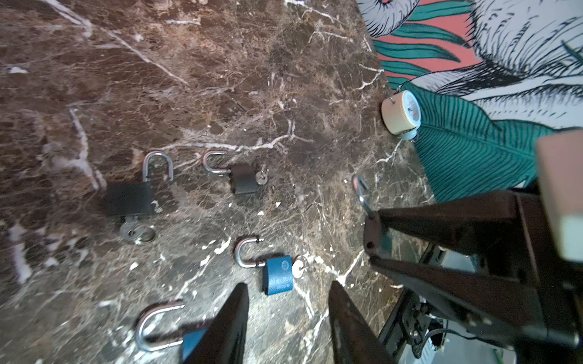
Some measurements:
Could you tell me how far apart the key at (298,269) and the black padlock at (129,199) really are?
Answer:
Roughly 20.1 cm.
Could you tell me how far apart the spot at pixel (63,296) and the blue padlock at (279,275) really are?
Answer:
Roughly 18.4 cm.
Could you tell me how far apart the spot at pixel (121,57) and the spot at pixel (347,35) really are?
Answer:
Roughly 45.5 cm.
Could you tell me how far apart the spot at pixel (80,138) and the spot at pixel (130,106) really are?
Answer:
Roughly 4.9 cm.
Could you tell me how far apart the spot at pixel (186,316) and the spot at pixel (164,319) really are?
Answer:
Roughly 1.8 cm.
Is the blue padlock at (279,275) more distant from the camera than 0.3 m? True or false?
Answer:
False.
